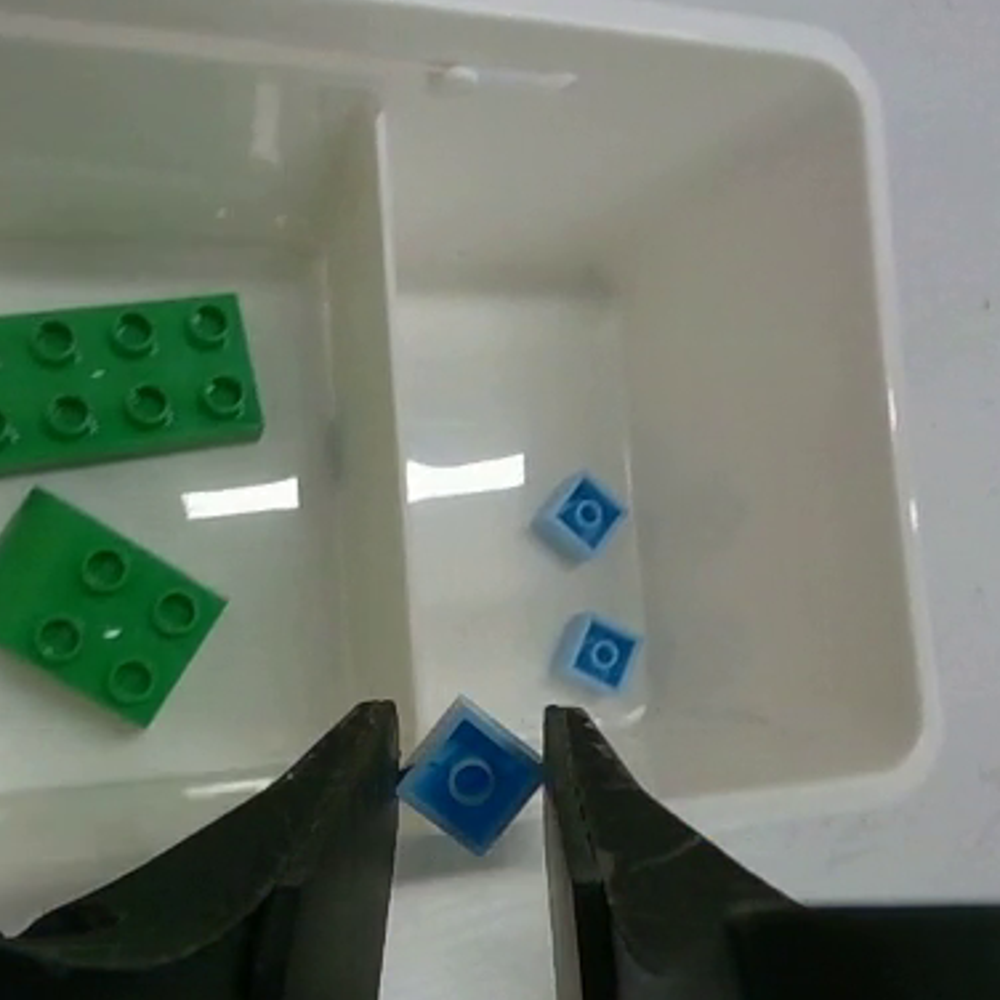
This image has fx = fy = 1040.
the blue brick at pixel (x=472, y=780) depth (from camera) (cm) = 14.6
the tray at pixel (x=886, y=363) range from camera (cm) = 18.9
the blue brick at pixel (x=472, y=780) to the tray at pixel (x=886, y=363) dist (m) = 0.109
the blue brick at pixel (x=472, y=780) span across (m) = 0.017
